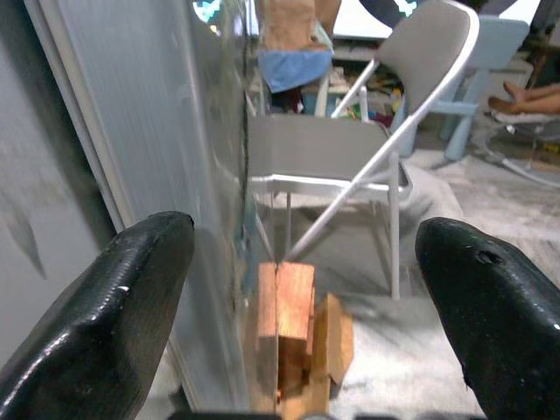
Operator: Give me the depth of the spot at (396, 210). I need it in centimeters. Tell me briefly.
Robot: Along the camera's viewing axis, the spot at (396, 210) is 83.0 cm out.
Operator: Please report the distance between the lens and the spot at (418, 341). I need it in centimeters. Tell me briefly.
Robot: The camera sees the spot at (418, 341) at a depth of 92.7 cm.
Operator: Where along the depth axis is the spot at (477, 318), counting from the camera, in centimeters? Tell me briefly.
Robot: Seen from the camera, the spot at (477, 318) lies at a depth of 7.2 cm.
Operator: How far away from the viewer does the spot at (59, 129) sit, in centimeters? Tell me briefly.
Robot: The spot at (59, 129) appears at a camera distance of 9.8 cm.
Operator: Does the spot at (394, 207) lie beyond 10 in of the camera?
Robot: yes
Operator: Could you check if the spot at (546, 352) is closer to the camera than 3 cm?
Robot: no
